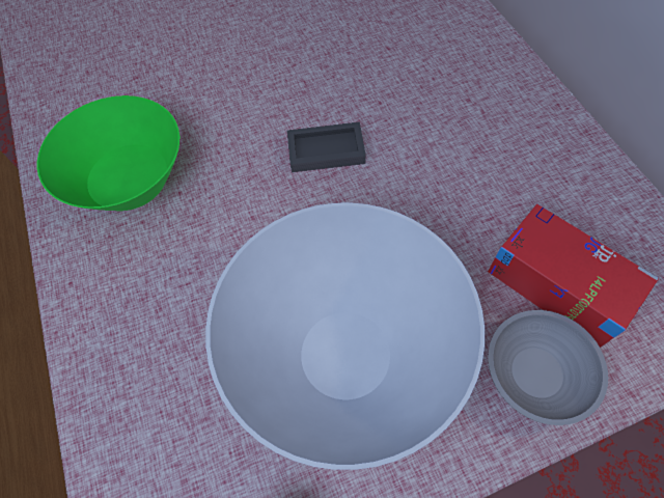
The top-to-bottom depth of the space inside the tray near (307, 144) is 0.3in.
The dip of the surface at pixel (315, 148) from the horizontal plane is 0°.
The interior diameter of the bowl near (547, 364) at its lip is 3.6in.
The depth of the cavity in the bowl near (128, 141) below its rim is 2.0in.
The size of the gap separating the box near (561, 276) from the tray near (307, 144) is 7.2in.
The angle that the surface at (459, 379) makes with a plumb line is 26°.
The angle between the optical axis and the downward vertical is 28°.
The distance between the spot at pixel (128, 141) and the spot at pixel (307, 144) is 8.5in.
